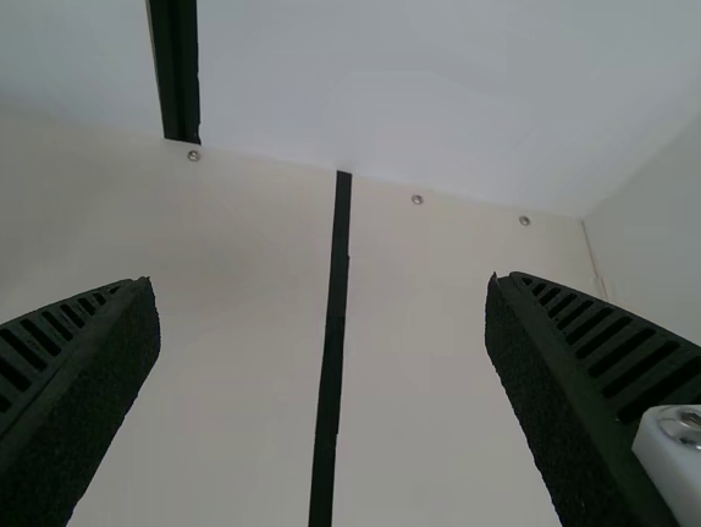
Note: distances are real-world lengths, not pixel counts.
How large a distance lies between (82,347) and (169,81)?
44.3 cm

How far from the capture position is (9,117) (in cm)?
49.3

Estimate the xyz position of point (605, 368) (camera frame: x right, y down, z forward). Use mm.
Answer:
(43, 18, 81)

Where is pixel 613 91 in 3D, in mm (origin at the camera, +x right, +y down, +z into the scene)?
(252, -165, 450)

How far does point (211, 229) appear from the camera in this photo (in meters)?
0.479

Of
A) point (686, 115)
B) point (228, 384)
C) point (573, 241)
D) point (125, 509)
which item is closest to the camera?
point (125, 509)

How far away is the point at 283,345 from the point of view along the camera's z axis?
0.433 m

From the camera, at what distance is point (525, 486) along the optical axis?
418 millimetres

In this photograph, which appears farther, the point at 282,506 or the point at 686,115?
the point at 686,115

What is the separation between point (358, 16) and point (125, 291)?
37.0 cm

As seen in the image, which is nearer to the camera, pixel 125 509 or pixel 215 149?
pixel 125 509

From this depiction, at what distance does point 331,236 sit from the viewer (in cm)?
50.9

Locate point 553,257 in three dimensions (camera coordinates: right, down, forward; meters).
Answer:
(0.243, -0.007, 0.569)

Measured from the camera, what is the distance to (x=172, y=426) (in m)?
0.378

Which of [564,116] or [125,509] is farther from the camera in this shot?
[564,116]

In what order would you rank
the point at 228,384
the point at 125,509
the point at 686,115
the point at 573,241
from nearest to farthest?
the point at 125,509, the point at 228,384, the point at 686,115, the point at 573,241

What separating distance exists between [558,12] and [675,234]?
0.248 meters

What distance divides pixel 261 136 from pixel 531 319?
47.2 cm

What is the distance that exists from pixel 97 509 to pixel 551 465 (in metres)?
0.362

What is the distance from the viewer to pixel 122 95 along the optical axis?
0.483 m

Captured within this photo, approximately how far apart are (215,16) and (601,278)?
1.634ft

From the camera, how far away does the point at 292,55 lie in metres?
0.436

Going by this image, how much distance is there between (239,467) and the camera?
0.374 metres
